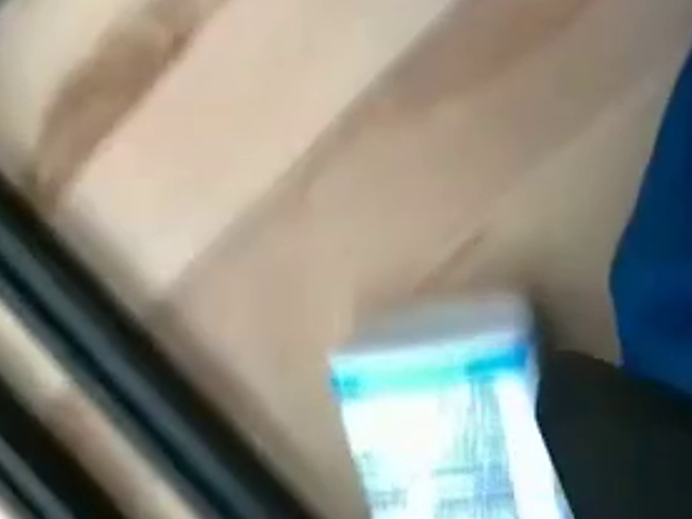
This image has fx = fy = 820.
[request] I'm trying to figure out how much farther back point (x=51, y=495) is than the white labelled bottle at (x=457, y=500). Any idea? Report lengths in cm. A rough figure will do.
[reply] 4
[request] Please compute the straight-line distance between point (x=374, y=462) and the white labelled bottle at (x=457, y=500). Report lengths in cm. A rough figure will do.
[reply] 2
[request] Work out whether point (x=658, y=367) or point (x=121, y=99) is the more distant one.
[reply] point (x=121, y=99)
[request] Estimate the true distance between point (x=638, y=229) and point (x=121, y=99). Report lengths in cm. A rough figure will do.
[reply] 15
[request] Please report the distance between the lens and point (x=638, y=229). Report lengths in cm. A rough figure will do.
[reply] 19
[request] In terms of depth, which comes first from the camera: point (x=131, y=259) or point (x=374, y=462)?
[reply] point (x=374, y=462)
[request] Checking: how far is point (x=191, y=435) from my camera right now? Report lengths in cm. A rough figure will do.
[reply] 24
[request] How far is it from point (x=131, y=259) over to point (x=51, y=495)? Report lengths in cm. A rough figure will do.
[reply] 8
